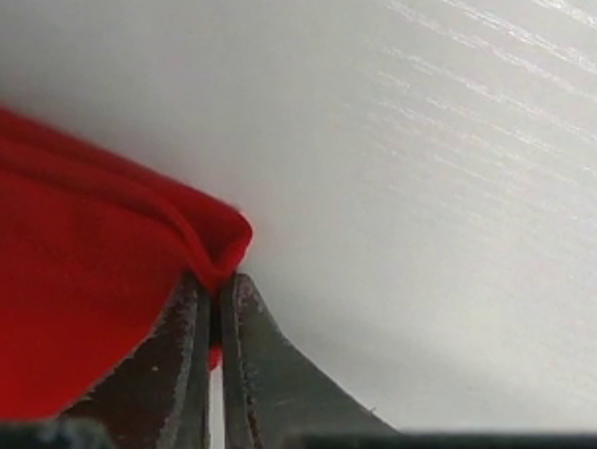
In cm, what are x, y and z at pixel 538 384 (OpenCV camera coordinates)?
(5.1, 3.4, 17.1)

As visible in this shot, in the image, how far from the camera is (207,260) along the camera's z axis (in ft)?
0.49

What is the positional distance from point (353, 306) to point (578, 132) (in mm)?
54

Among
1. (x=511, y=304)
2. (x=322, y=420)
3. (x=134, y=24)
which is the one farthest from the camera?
(x=511, y=304)

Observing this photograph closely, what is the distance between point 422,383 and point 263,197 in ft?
0.19

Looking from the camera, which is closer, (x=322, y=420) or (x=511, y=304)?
(x=322, y=420)

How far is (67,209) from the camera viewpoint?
143 millimetres

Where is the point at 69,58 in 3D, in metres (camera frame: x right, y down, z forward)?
(-0.041, -0.030, 0.134)

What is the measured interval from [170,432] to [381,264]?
0.277ft

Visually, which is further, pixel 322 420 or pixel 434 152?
pixel 434 152

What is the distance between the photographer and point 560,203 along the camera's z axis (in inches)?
5.74

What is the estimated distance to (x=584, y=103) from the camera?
0.445 feet

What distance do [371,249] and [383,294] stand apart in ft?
0.04

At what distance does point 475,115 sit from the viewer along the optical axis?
137 mm

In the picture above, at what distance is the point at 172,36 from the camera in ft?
0.43

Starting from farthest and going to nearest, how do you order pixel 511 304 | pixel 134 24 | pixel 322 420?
1. pixel 511 304
2. pixel 134 24
3. pixel 322 420

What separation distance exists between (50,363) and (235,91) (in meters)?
0.07

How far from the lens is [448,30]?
12.9 cm

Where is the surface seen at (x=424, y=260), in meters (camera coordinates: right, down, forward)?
(0.024, 0.007, 0.154)

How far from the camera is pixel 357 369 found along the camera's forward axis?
0.561ft

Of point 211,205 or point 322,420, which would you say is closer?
point 322,420

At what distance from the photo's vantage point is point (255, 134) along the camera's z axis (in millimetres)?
141

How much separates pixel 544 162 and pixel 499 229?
0.60 inches
